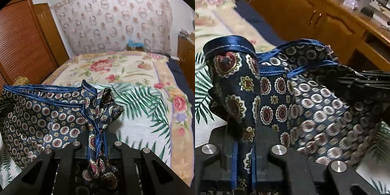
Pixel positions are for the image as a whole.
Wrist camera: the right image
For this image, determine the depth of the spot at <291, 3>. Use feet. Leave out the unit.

4.7

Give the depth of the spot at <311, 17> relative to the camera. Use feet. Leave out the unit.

4.5

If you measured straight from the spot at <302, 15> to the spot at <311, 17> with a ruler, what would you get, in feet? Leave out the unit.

0.3

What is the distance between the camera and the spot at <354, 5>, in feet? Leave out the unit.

4.2

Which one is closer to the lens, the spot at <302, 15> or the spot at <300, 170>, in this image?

spot at <300, 170>

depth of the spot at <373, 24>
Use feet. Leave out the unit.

3.9

